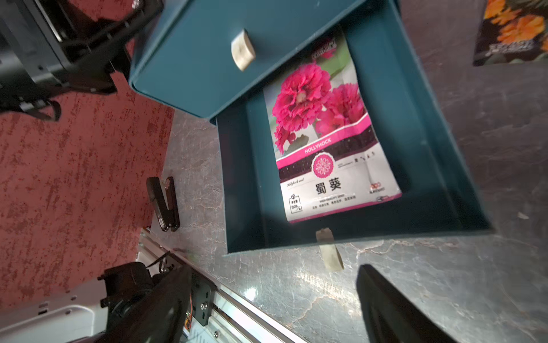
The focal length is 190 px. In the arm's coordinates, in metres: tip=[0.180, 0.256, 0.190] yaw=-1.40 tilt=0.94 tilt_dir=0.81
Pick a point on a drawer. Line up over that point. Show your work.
Drawer: pixel (429, 148)
Going straight down, the gripper lands at: (332, 257)
Offset right in the picture ≈ 0.071 m
Offset up in the picture ≈ 0.078 m
Picture right, in the arm's axes = (cos(yaw), sin(yaw)) = (cos(-1.40), sin(-1.40)) = (0.170, -0.985)
Picture up, in the arm's axes = (-sin(yaw), cos(yaw)) = (0.985, 0.170)
Move = offset right × picture right + offset up × picture up = 0.071 × (0.170, -0.985) + 0.078 × (0.985, 0.170) = (0.089, -0.057) m
Target = tip + move = (0.180, 0.256) + (0.089, -0.057) = (0.269, 0.199) m
Length of the move = √(0.089² + (-0.057)²) = 0.106 m
Lined up to begin with (within 0.02 m)? 0.106 ≥ 0.02, so no
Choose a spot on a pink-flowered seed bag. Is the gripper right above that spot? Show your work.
Pink-flowered seed bag: pixel (332, 142)
Going straight down, the gripper lands at: (332, 257)
Offset right in the picture ≈ -0.001 m
Offset up in the picture ≈ 0.095 m
Picture right, in the arm's axes = (cos(yaw), sin(yaw)) = (cos(-1.40), sin(-1.40)) = (0.170, -0.985)
Picture up, in the arm's axes = (-sin(yaw), cos(yaw)) = (0.985, 0.170)
Move = offset right × picture right + offset up × picture up = -0.001 × (0.170, -0.985) + 0.095 × (0.985, 0.170) = (0.093, 0.017) m
Target = tip + move = (0.180, 0.256) + (0.093, 0.017) = (0.273, 0.273) m
Length of the move = √(0.093² + 0.017²) = 0.095 m
Lined up (within 0.02 m)? 0.095 ≥ 0.02, so no
